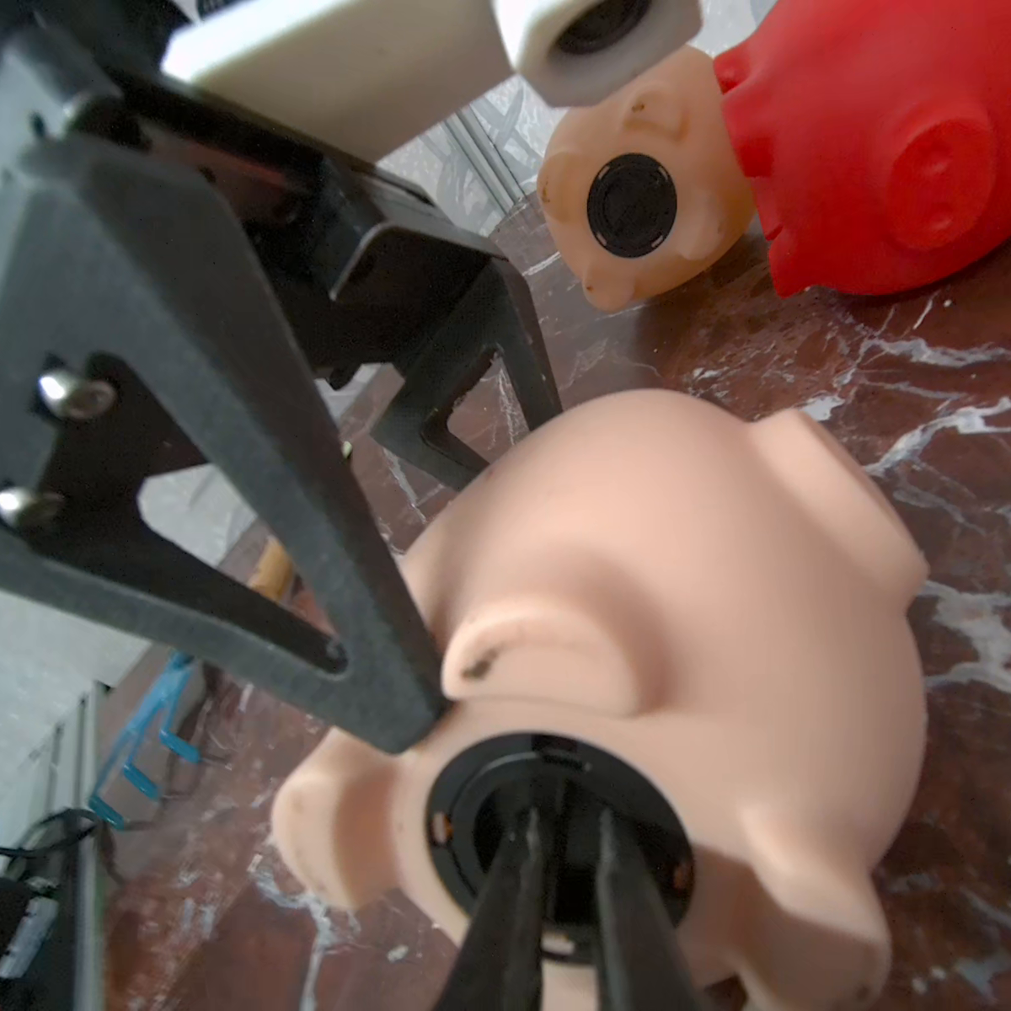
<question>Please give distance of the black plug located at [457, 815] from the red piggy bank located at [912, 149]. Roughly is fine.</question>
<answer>I get 194 mm.</answer>
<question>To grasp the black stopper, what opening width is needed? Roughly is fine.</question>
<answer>45 mm wide.</answer>
